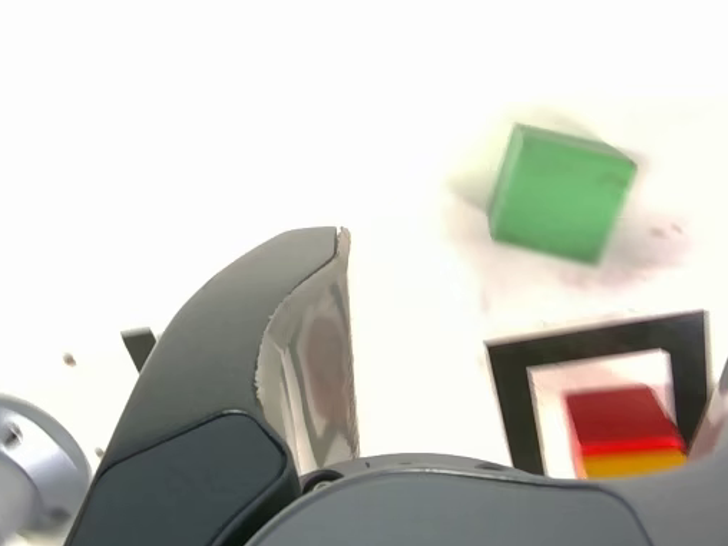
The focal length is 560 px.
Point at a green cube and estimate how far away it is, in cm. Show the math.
Location: (563, 185)
Endpoints: (546, 251), (575, 138)
Span in pixels = √((575 - 546)² + (251 - 138)²) = 117 px
Physical span ≈ 4.2 cm
Depth = focal length · physical span / span in pixels = 560 · 4.2 / 117 = 20.1 cm
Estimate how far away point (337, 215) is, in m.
0.26
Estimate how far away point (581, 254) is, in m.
0.21
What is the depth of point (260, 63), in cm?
23.9
